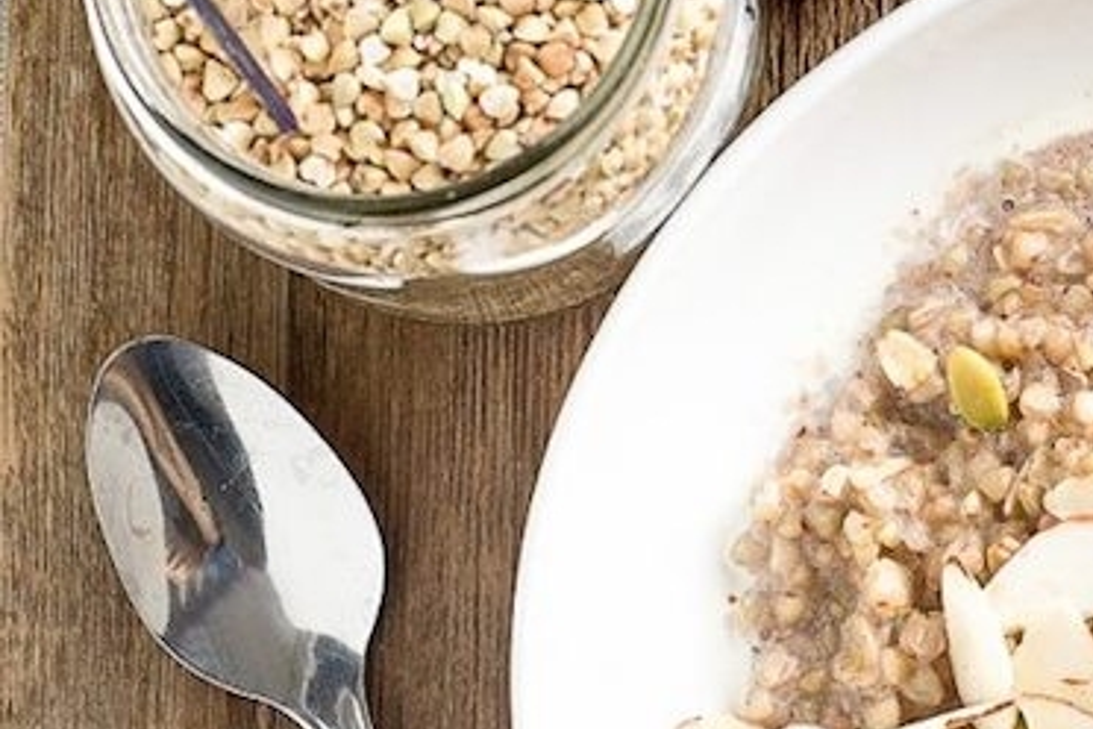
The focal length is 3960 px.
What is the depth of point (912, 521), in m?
0.51
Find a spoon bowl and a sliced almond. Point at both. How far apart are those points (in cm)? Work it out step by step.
Spoon bowl: at (230, 521), depth: about 52.8 cm
Sliced almond: at (976, 651), depth: about 50.1 cm
Gap across the image: about 10.1 cm
Depth gap = 52.8 - 50.1 = 2.7 cm
Total distance = sqrt(gap across the image^2 + depth gap^2) = sqrt(10.1^2 + 2.7^2) = 10.5 cm
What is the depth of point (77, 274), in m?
0.54
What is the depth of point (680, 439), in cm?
52.5
